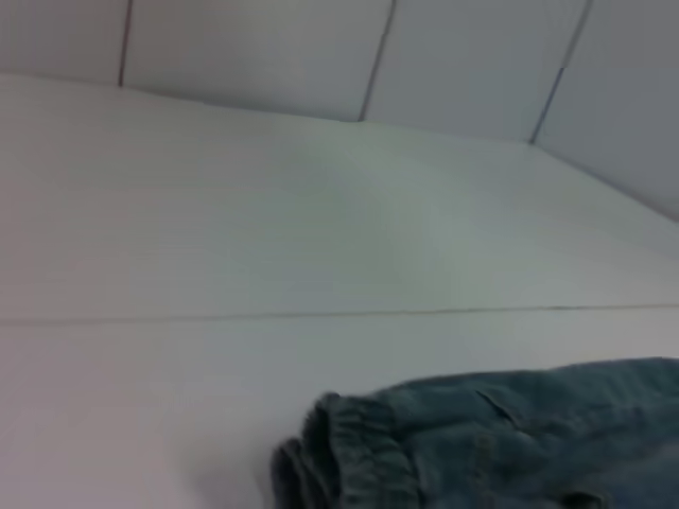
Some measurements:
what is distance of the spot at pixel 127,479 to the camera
~30.9cm.
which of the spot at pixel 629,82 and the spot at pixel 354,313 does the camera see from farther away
The spot at pixel 629,82.
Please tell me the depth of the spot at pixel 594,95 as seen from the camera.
~115.0cm.
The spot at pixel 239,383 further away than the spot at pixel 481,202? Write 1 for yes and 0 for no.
0
